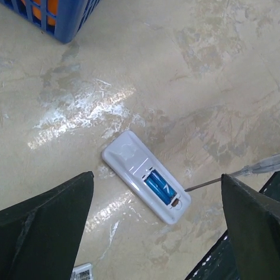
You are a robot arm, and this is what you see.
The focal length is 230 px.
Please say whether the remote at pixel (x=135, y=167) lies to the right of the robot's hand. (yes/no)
no

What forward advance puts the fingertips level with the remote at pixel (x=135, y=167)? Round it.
Estimated 8 cm.

